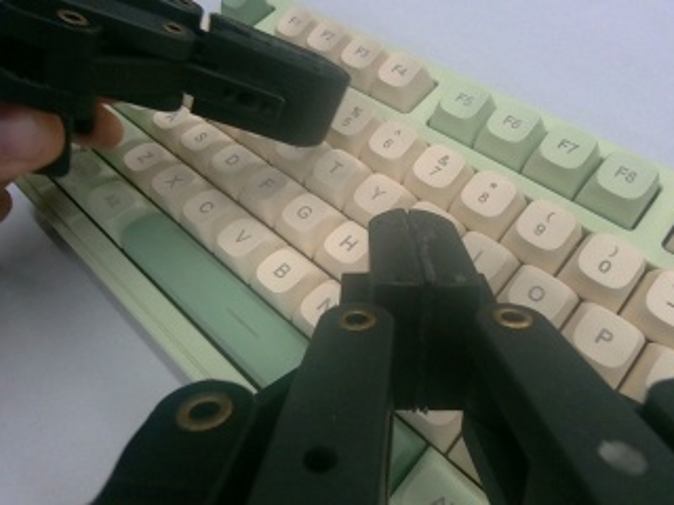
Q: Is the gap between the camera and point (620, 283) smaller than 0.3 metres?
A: yes
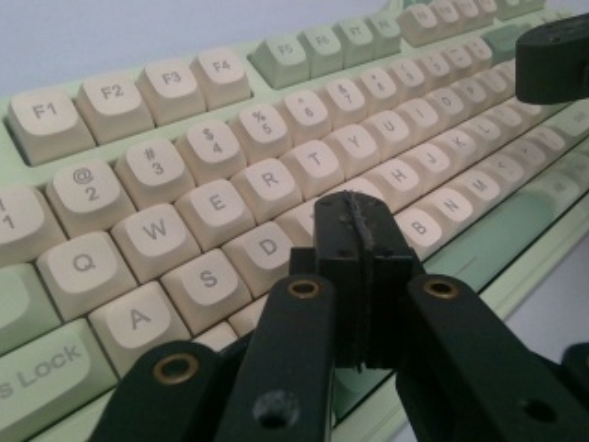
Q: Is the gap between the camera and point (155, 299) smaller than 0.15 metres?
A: yes
